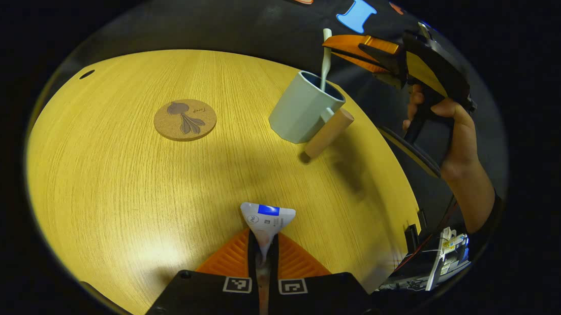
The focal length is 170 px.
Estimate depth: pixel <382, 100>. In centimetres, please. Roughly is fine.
67 cm.

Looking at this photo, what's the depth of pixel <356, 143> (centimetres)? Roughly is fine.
34 cm.

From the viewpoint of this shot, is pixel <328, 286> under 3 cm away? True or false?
False.

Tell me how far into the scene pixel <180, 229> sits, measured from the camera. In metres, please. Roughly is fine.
0.11 m.

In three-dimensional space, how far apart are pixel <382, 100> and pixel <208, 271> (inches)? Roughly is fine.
36 in.

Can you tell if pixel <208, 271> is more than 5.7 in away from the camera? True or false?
False.

